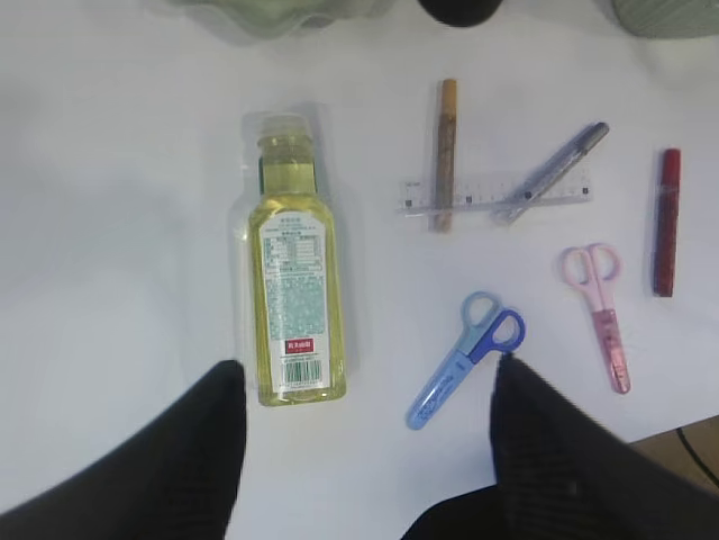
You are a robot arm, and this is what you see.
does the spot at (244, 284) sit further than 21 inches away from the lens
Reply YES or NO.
NO
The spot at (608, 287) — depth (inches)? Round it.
18 inches
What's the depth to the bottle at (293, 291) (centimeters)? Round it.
36 centimeters
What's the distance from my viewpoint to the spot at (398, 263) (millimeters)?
438 millimeters
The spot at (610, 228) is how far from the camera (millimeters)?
469 millimeters
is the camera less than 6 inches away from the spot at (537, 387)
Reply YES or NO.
YES
